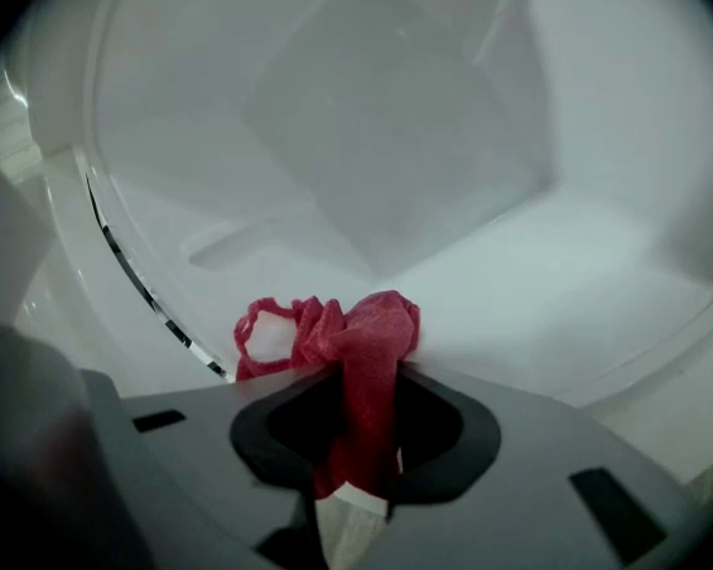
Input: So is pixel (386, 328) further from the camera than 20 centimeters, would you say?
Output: no
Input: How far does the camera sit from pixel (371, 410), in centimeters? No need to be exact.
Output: 8 centimeters
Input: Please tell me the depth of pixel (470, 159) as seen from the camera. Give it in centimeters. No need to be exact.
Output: 13 centimeters
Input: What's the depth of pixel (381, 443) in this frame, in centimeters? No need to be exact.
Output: 8 centimeters
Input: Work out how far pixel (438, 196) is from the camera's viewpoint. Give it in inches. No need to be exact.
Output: 6 inches
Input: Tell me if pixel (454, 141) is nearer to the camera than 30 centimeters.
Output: yes
